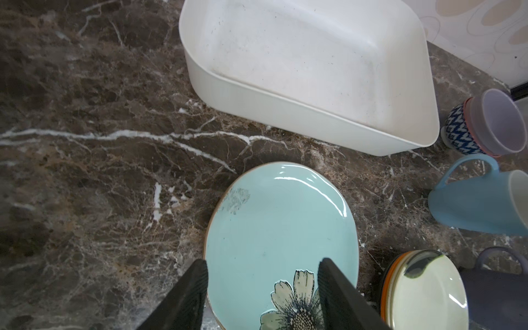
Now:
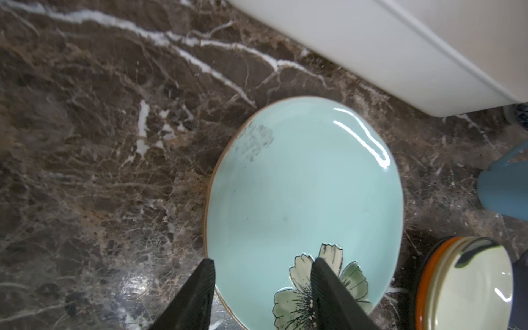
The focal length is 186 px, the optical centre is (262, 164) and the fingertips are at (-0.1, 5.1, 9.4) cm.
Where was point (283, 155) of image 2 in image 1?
[258, 206]
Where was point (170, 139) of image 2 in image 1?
[176, 207]
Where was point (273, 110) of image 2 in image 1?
[247, 176]
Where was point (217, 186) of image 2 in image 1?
[210, 236]
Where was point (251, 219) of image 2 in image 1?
[238, 258]
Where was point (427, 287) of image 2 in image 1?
[385, 297]
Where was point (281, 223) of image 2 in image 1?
[260, 258]
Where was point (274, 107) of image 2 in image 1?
[248, 175]
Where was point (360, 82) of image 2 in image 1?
[314, 140]
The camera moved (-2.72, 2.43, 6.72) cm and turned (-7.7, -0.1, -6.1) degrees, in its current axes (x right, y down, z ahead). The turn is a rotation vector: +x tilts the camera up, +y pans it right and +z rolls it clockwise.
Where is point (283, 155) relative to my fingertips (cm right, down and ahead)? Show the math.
Same point in image 1: (258, 206)
Lens distortion: small
With the camera's turn undone = (258, 206) rotated by (7.7, 0.1, 6.1) degrees = (255, 180)
Parallax in x = 255 - 283 = -28 px
Pixels from centre = 255 - 262 = -7 px
Depth = (focal length * move right - pixels from centre * move ahead) / parallax = (186 * (-2.72) - (-7) * 6.72) / (-28) = (-505.92 - (-47.04)) / (-28) = -458.88 / (-28) = 16.4 cm
Right of the camera = (x - centre x) * depth / focal length = (283 - 262) * 16.4 / 186 = 1.9 cm
Down from the camera = (y - centre y) * depth / focal length = (155 - 164) * 16.4 / 186 = -0.8 cm
Offset = (right, down, depth) - fingertips = (1.9, -0.8, 16.4) - (-0.1, 5.1, 9.4) = (2.0, -5.9, 7.0) cm
Between the fingers? no
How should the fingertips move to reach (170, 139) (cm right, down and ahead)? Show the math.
Same point in image 1: (176, 207)
Lens distortion: small, but non-square pixels can throw off triangulation
Estimated depth ≈ 14.7 cm
Right of the camera ≈ -7.3 cm
Down from the camera ≈ -1.8 cm
Offset = (right, down, depth) - fingertips = (-7.3, -1.8, 14.7) - (-0.1, 5.1, 9.4) = (-7.2, -6.9, 5.3) cm
Between the fingers? no
